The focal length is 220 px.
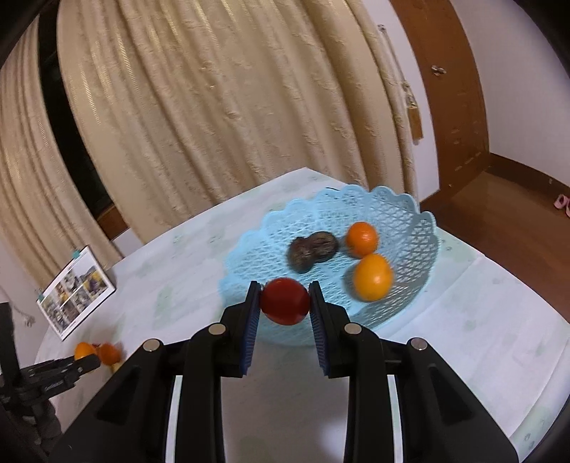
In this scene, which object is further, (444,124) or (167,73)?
(444,124)

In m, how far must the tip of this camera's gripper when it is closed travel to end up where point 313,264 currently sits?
0.116

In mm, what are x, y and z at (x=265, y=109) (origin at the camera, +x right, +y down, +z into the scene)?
(-62, -454, 709)

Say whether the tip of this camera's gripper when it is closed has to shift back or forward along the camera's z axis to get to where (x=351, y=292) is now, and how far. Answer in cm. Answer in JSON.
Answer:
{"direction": "forward", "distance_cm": 7.3}

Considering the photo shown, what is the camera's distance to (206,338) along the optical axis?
70mm

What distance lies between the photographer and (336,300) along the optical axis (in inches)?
7.96

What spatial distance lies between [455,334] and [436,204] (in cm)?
149.4

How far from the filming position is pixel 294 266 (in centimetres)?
24.3

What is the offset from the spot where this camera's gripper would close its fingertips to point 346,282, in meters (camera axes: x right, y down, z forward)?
(0.064, 0.013, 0.086)

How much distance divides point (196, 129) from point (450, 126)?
1537 mm

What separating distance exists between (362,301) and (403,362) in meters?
0.132

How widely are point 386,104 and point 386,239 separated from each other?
75.9 centimetres

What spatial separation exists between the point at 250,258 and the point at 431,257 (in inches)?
7.49

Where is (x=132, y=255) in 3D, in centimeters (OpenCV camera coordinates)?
(-41.9, 5.9, 50.7)

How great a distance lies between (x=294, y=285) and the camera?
0.113m

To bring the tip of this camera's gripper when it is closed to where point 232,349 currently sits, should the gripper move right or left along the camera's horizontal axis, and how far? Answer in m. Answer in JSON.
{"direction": "left", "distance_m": 0.019}

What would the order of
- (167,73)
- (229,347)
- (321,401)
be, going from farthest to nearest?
(167,73), (321,401), (229,347)

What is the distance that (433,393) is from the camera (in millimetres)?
40

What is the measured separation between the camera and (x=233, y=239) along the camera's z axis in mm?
395

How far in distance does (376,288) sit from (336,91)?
75.1 cm

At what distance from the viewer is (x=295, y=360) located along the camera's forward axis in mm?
168

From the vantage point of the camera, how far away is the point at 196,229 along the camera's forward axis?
20.05 inches

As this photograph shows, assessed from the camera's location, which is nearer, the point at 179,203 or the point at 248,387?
the point at 248,387

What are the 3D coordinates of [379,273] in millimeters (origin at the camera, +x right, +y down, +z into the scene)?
(81, 33, 170)

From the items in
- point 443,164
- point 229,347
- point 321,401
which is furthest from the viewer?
point 443,164

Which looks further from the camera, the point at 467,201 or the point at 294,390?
the point at 467,201

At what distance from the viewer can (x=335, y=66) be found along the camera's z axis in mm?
646
